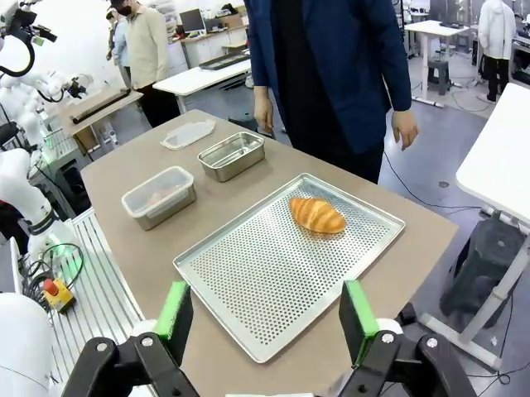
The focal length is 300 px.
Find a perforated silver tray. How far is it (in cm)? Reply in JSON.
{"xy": [266, 275], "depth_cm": 57.0}
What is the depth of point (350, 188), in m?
0.719
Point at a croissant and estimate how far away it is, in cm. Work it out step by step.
Position in the image: (313, 214)
Edges: (291, 212), (344, 218)
Apparent size = sqrt((344 - 291)^2 + (218 - 212)^2) = 53 px
Real size ≈ 11.7 cm
Depth = focal length * real size / apparent size = 300 * 11.7 / 53 = 66.2 cm
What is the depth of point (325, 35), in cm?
69.1
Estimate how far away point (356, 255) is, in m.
0.567
